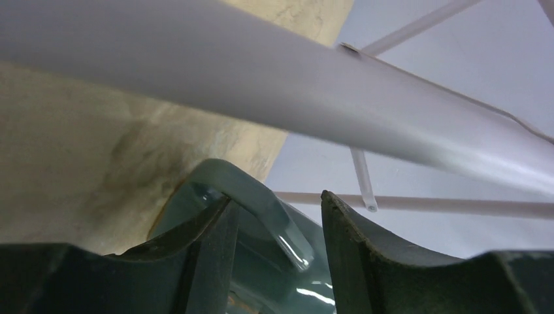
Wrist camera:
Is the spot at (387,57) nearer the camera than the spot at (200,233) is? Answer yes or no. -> no
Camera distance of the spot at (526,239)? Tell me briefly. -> 0.366 m from the camera.
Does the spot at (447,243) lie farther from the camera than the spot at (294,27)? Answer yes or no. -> yes
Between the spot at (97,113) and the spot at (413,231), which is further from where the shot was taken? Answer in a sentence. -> The spot at (413,231) is the more distant one.
